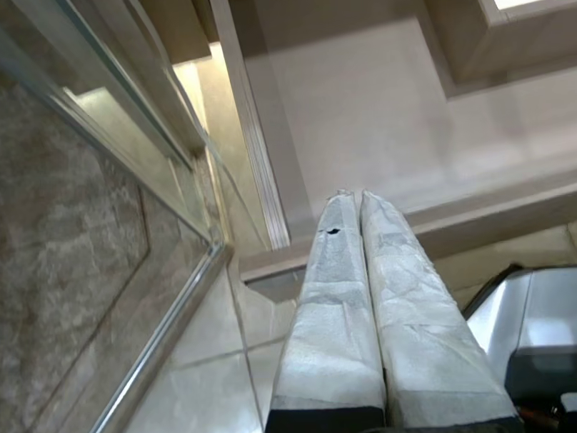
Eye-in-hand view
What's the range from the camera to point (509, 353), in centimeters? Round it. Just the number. 47
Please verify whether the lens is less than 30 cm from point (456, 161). no
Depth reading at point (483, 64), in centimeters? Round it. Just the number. 51
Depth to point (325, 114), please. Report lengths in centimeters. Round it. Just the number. 54
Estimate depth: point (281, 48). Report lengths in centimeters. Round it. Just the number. 57
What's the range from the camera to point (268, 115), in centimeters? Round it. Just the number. 54
